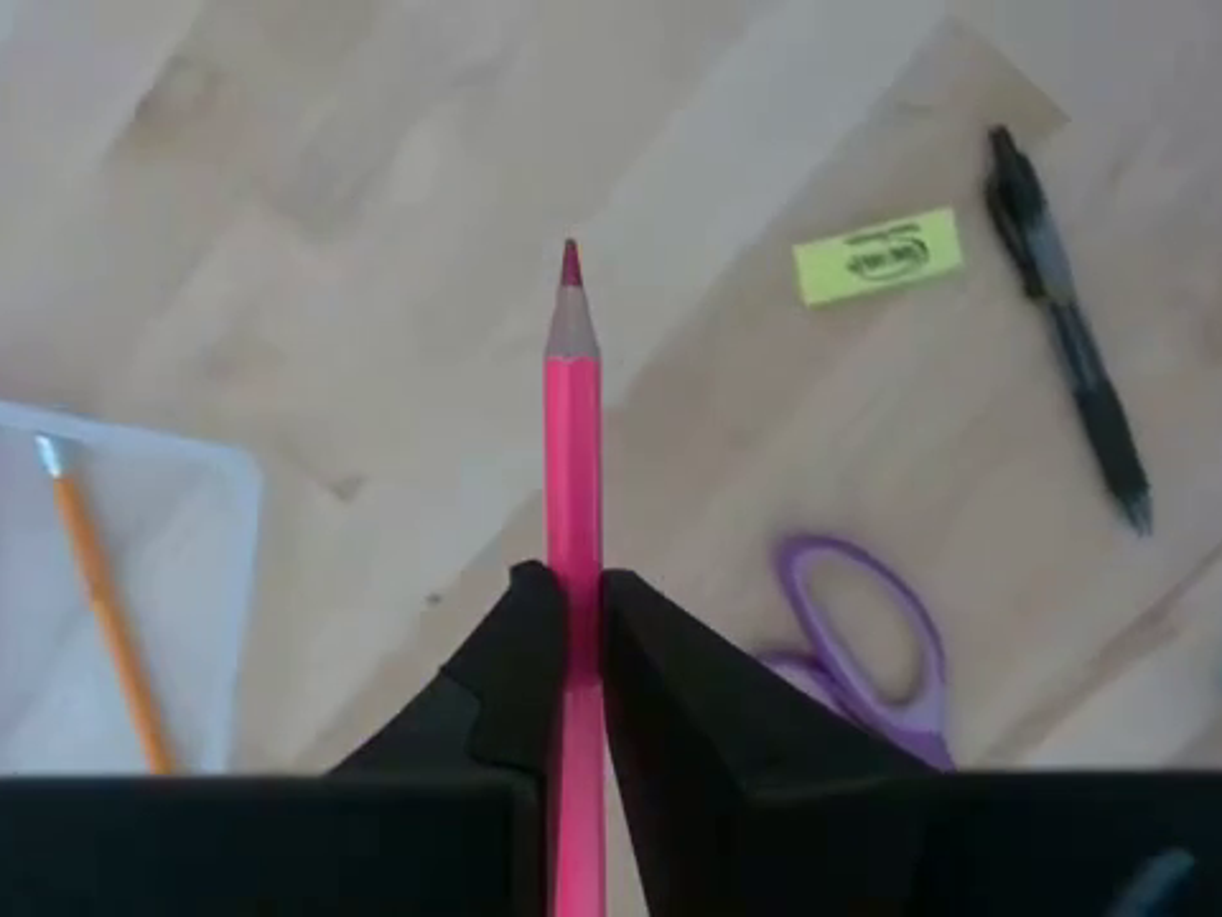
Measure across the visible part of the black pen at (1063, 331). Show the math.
Physical span ≈ 14.0 cm
Opposite edges: (990, 132), (1136, 529)
Apparent span = √((1136 − 990)² + (529 − 132)²) = 423 px
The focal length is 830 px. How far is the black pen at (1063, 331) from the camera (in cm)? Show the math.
Depth = focal length × physical span ÷ apparent span = 830 × 14.0 ÷ 423 = 27.5 cm
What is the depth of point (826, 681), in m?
0.288
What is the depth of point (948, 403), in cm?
27.4
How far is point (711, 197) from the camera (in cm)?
26.7
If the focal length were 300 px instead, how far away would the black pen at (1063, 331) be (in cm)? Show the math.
Depth = focal length × physical span ÷ apparent span = 300 × 14.0 ÷ 423 = 9.9 cm
